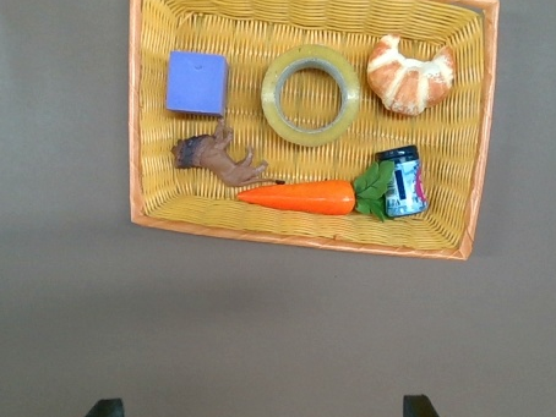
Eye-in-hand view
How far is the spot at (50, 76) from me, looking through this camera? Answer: 60 cm
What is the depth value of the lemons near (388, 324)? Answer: no lemons in this image
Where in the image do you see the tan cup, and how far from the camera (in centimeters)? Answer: tan cup not found
